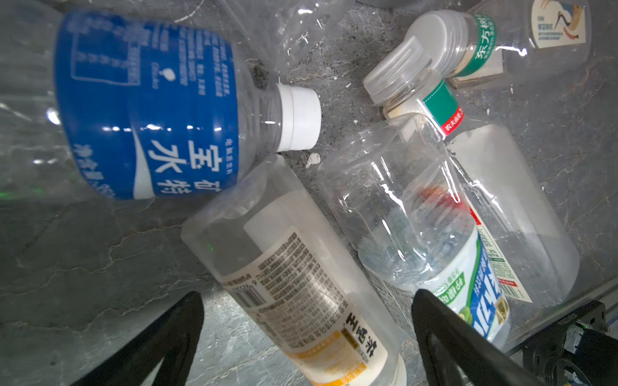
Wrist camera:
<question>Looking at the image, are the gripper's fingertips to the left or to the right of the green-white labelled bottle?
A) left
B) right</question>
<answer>A)</answer>
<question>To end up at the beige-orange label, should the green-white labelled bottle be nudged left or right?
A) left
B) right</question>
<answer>A)</answer>
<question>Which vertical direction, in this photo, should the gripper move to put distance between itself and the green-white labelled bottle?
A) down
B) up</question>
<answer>A)</answer>
